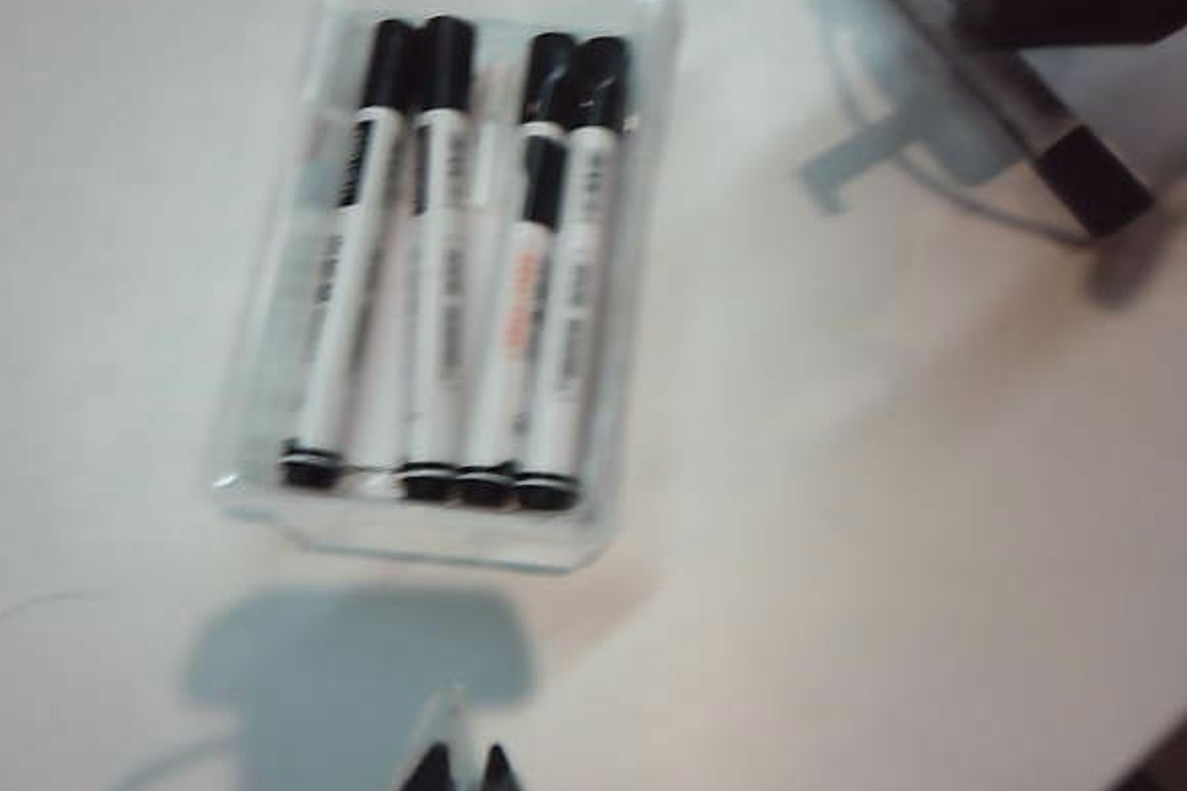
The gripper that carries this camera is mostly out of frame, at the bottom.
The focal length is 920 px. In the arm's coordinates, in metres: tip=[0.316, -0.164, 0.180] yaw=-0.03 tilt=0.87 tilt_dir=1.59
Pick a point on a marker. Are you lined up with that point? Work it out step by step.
Marker: pixel (356, 248)
Spot straight below the gripper: (548, 773)
Error right in the picture ≈ -0.055 m
Error up in the picture ≈ 0.135 m
Picture right, in the arm's axes = (cos(yaw), sin(yaw)) = (cos(-0.03), sin(-0.03)) = (1.000, -0.030)
Picture up, in the arm's axes = (-sin(yaw), cos(yaw)) = (0.030, 1.000)
Move = error right × picture right + error up × picture up = -0.055 × (1.000, -0.030) + 0.135 × (0.030, 1.000) = (-0.051, 0.137) m
Target = tip + move = (0.316, -0.164) + (-0.051, 0.137) = (0.265, -0.027) m
Length of the move = √((-0.051)² + 0.137²) = 0.146 m
Lined up (within 0.02 m)? 0.146 ≥ 0.02, so no
